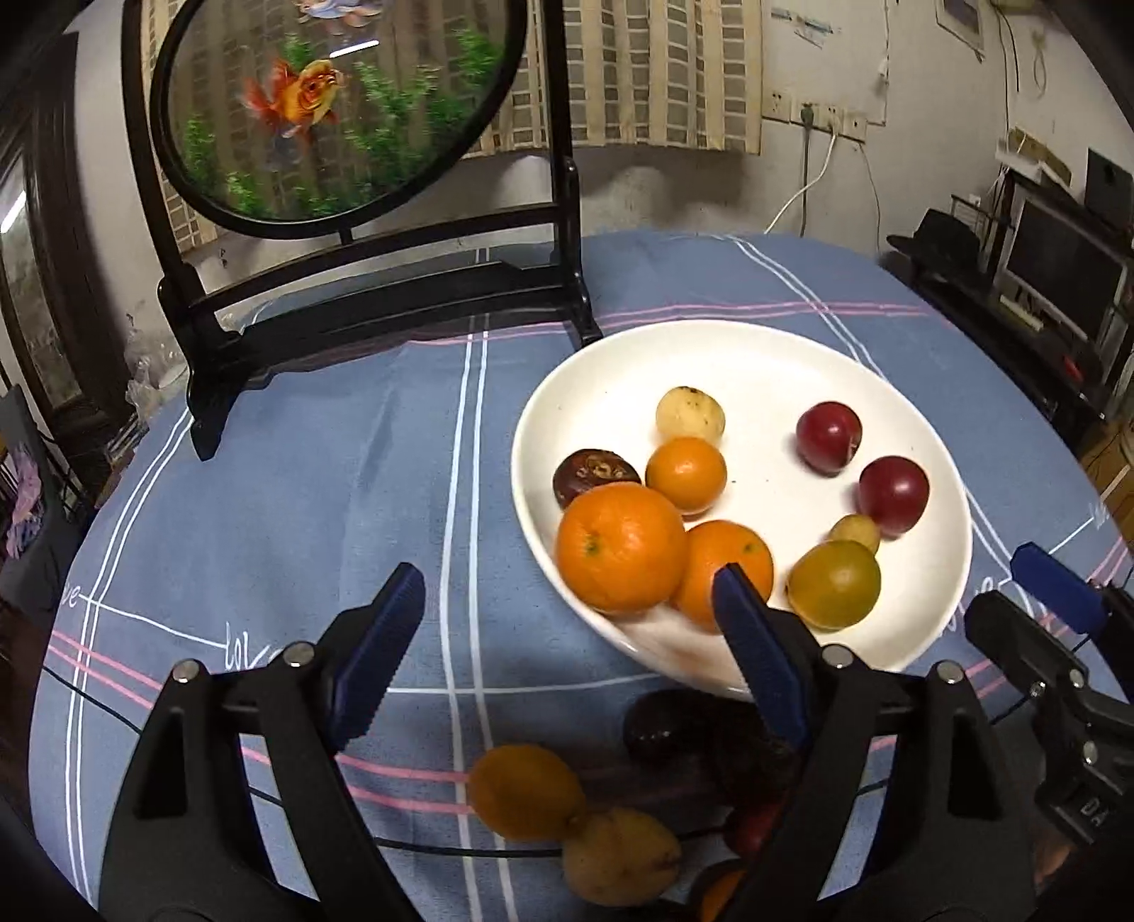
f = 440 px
Which of the image's two halves, left or right, should you print if you want the part of the white plate near column 765, row 376 in the print? Answer in JSON.
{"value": "right"}
In a nearest-first ordering of the large orange near column 620, row 542 and the pale yellow fruit near column 687, row 411 by distance from the camera, would placing the pale yellow fruit near column 687, row 411 first be correct or wrong? Answer in JSON.
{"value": "wrong"}
